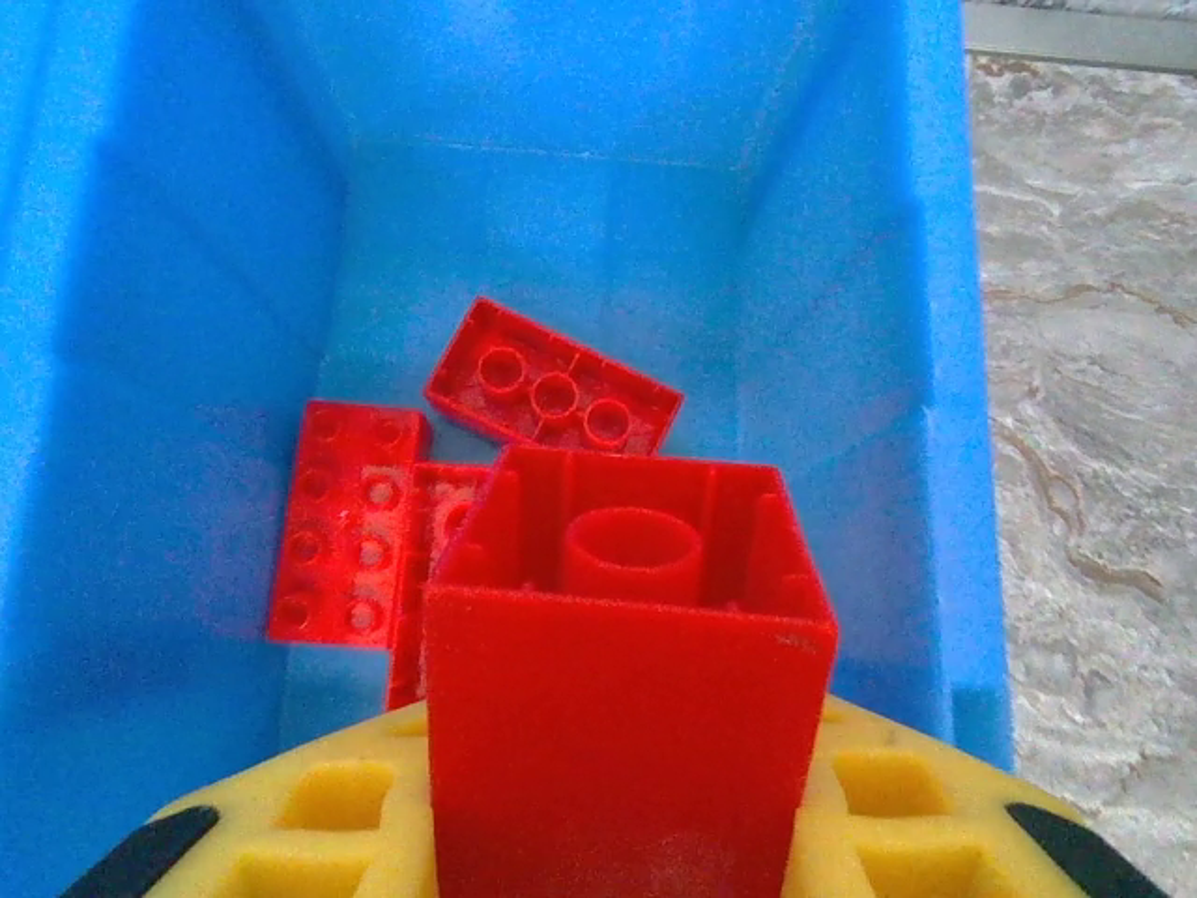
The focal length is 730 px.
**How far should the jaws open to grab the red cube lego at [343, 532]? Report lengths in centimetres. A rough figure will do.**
3 cm

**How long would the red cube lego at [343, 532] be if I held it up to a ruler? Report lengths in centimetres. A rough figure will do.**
6 cm

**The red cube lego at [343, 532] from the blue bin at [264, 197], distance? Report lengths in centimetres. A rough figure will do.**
8 cm

